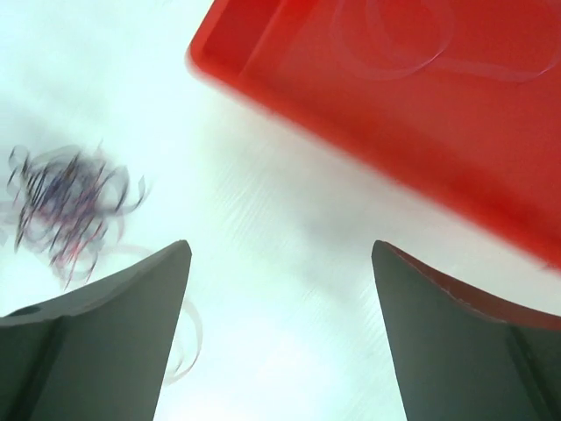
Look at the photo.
side-to-side offset of the red tray @ (439, 91) from fingertips
A rough figure will do. Say it as you would aloud.
=> sixteen centimetres right
Determine the axial distance between the fingertips and the red tray @ (439, 91). A rough figure will do. Say it as you would aloud.
=> twenty-three centimetres
